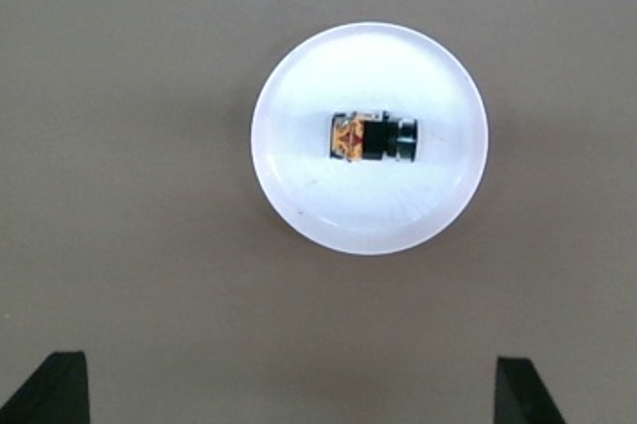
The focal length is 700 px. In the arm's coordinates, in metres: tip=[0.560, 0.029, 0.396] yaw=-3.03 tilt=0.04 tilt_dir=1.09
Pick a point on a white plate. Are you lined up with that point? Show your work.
White plate: pixel (368, 207)
Spot straight below the gripper: (335, 126)
Gap right in the image: about 0.025 m
Gap up in the image: about -0.071 m
Image right, in the arm's axes = (cos(yaw), sin(yaw)) = (cos(-3.03), sin(-3.03)) = (-0.994, -0.111)
Image up, in the arm's axes = (-sin(yaw), cos(yaw)) = (0.111, -0.994)
Move = gap right * image right + gap up * image up = 0.025 * (-0.994, -0.111) + (-0.071) * (0.111, -0.994) = (-0.033, 0.068) m
New position = tip + move = (0.560, 0.029) + (-0.033, 0.068) = (0.527, 0.097) m
Distance to move = sqrt((-0.033)^2 + 0.068^2) = 0.076 m
Lined up (within 0.02 m)? 0.076 >= 0.02, so no
